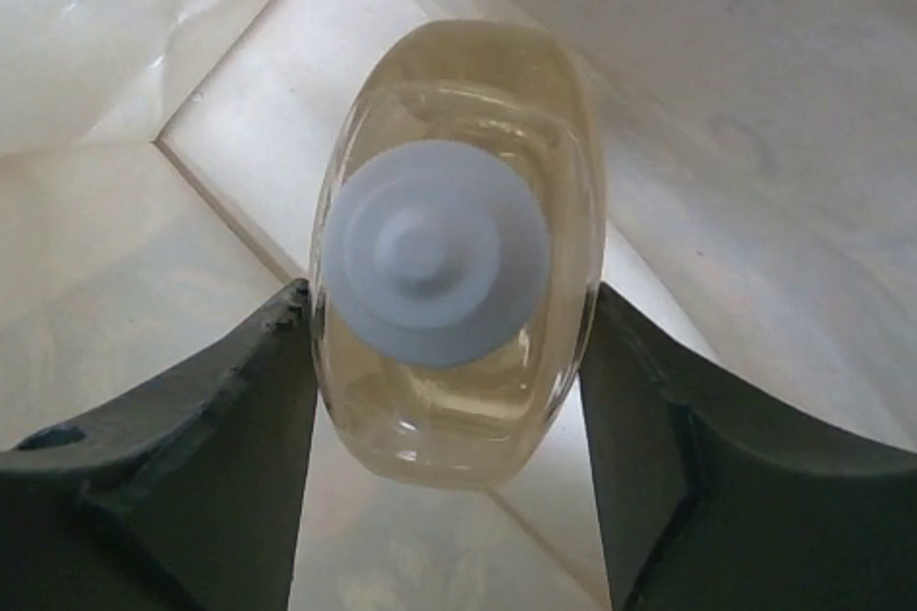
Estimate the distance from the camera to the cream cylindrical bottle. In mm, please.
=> Approximately 111 mm.
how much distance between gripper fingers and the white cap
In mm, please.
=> My estimate: 42 mm.
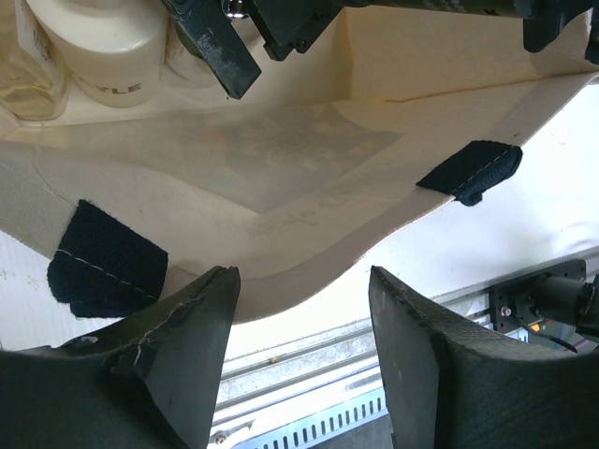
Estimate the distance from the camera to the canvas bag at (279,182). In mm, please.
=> Approximately 258 mm.
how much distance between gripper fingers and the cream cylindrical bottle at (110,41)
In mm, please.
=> My estimate: 154 mm.
